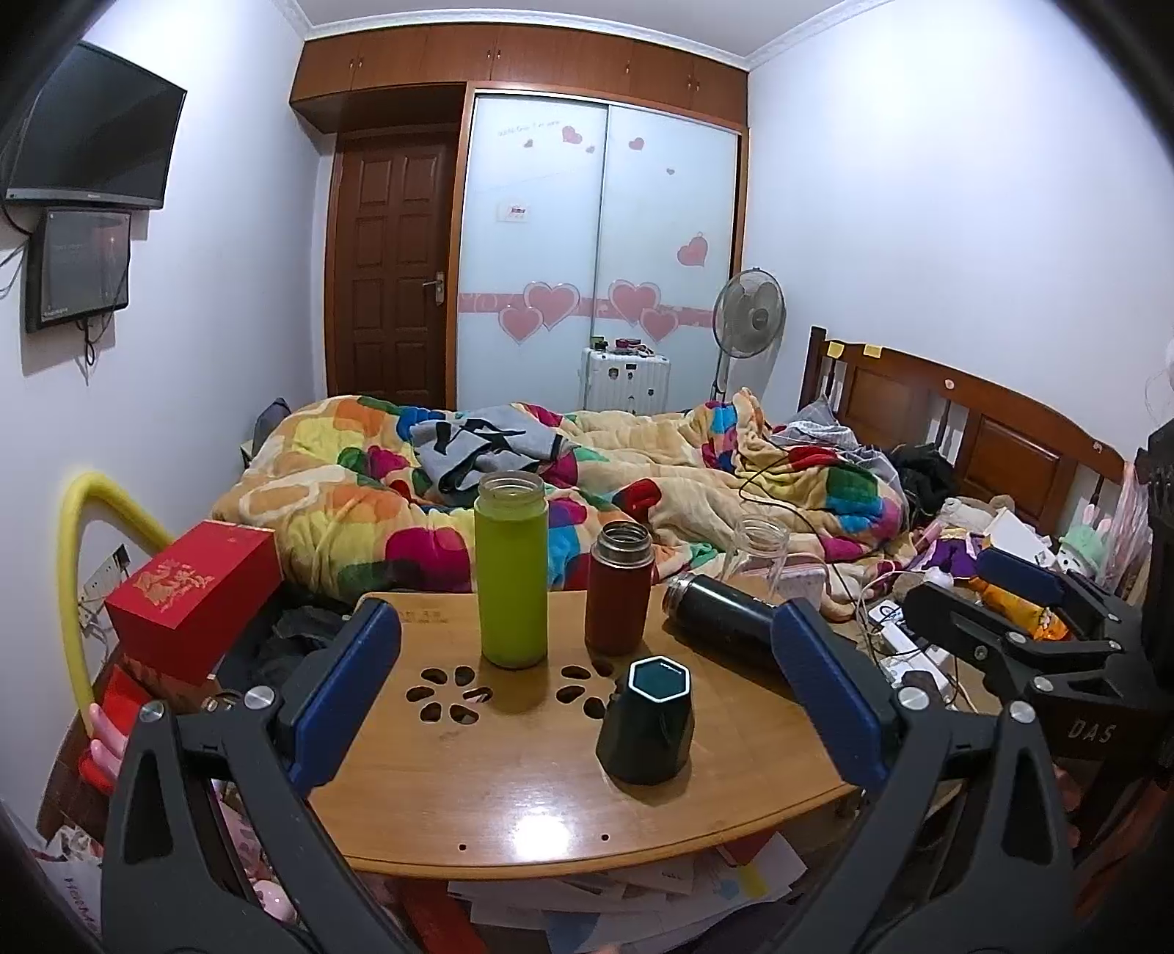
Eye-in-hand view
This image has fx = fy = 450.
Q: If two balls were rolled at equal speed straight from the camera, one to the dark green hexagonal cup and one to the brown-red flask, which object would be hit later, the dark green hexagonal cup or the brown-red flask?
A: The brown-red flask
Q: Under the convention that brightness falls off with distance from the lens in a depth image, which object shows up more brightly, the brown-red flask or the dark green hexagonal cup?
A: The dark green hexagonal cup
